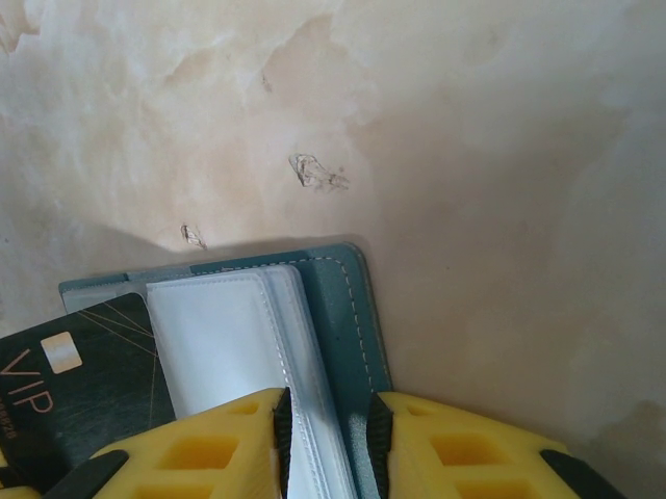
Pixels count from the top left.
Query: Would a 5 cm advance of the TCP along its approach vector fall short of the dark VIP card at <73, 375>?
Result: no
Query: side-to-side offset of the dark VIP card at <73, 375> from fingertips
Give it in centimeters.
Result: left: 8.0 cm
